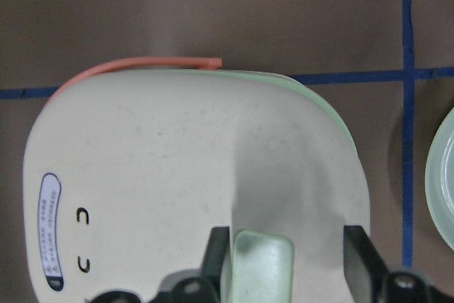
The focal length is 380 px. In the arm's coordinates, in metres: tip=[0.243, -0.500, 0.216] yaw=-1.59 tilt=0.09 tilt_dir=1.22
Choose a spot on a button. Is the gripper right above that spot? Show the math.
Button: pixel (261, 270)
Going straight down, the gripper lands at: (287, 242)
Offset right in the image ≈ -0.011 m
Offset up in the image ≈ -0.009 m
Image right, in the arm's axes = (cos(yaw), sin(yaw)) = (cos(-1.59), sin(-1.59)) = (-0.019, -1.000)
Image up, in the arm's axes = (-sin(yaw), cos(yaw)) = (1.000, -0.019)
Move = offset right × image right + offset up × image up = -0.011 × (-0.019, -1.000) + (-0.009) × (1.000, -0.019) = (-0.009, 0.011) m
New position = tip + move = (0.243, -0.500) + (-0.009, 0.011) = (0.234, -0.489) m
Length of the move = √((-0.009)² + 0.011²) = 0.014 m
Lined up (within 0.02 m)? 0.014 < 0.02, so yes
